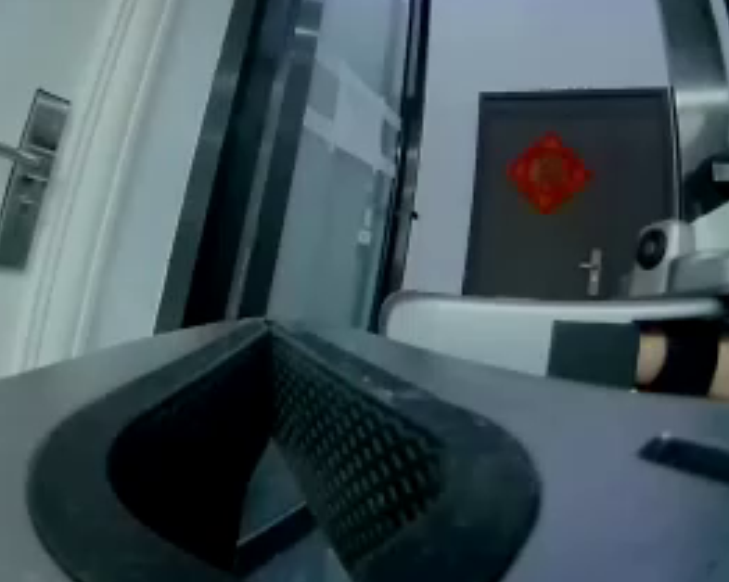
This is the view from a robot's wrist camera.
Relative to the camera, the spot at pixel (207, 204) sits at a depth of 82.8 cm.
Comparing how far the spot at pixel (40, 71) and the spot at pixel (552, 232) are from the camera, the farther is the spot at pixel (552, 232).
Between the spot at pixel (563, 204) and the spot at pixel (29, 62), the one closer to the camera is the spot at pixel (29, 62).
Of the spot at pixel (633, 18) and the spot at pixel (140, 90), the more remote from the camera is the spot at pixel (633, 18).
